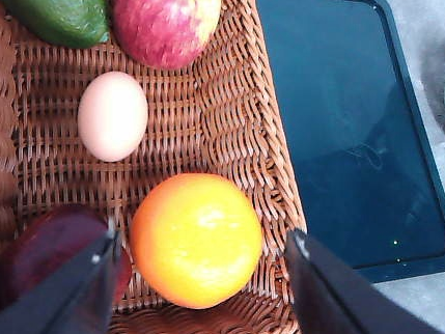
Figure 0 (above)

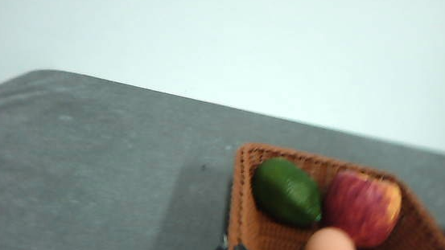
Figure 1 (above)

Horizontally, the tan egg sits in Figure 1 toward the right.
